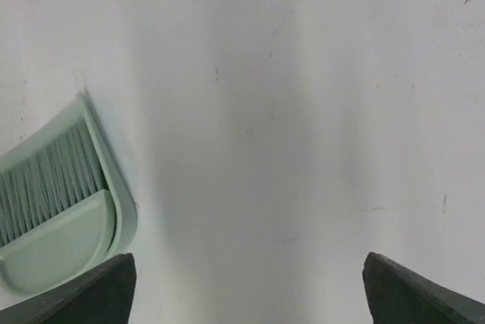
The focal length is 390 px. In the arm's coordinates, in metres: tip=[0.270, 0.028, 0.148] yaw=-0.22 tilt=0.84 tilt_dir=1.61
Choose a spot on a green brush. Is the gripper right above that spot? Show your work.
Green brush: at (54, 210)
Spot straight below the gripper: (303, 226)
Offset right in the picture ≈ -0.206 m
Offset up in the picture ≈ 0.008 m
Picture right, in the arm's axes = (cos(yaw), sin(yaw)) = (cos(-0.22), sin(-0.22)) = (0.976, -0.218)
Picture up, in the arm's axes = (-sin(yaw), cos(yaw)) = (0.218, 0.976)
Move = offset right * picture right + offset up * picture up = -0.206 * (0.976, -0.218) + 0.008 * (0.218, 0.976) = (-0.199, 0.053) m
New position = tip + move = (0.270, 0.028) + (-0.199, 0.053) = (0.071, 0.081) m
Length of the move = sqrt((-0.199)^2 + 0.053^2) = 0.206 m
Lined up (within 0.02 m)? 0.206 >= 0.02, so no
